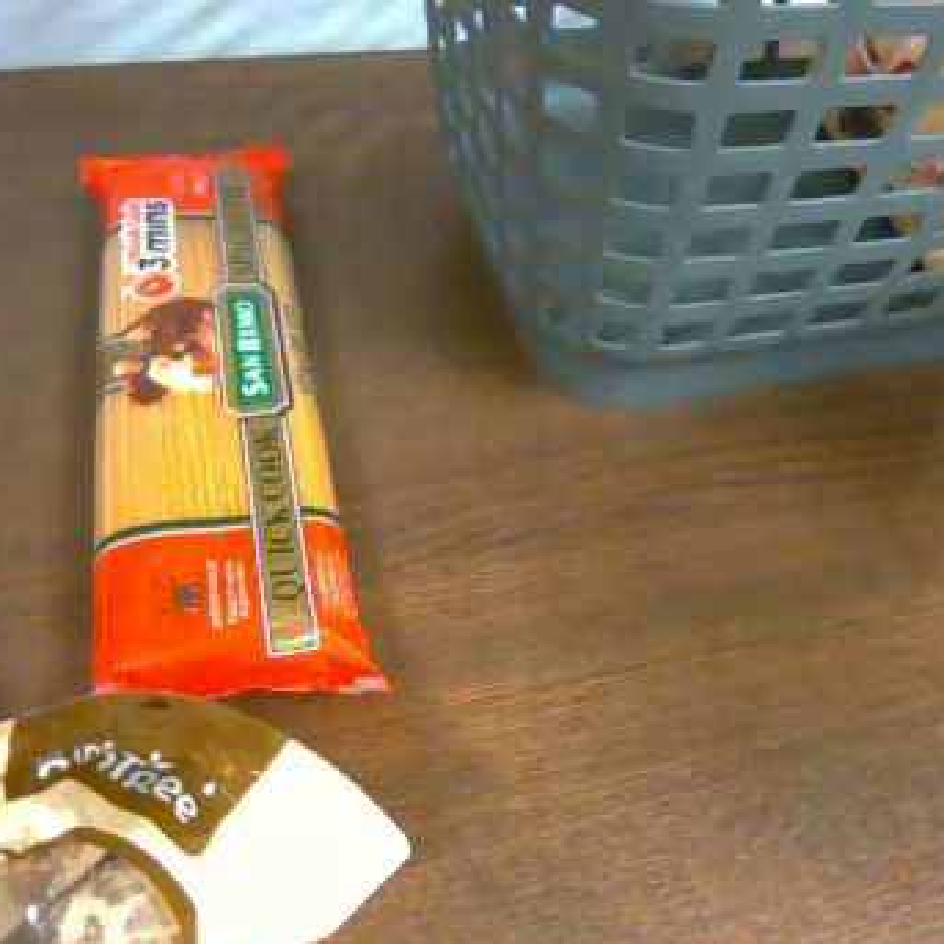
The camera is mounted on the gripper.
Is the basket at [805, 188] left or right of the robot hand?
right

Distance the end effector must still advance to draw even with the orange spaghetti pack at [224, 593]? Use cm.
17.5

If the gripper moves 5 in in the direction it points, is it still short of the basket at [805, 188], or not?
Yes.

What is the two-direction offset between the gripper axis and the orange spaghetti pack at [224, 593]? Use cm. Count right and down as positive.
[-9.4, 8.3]

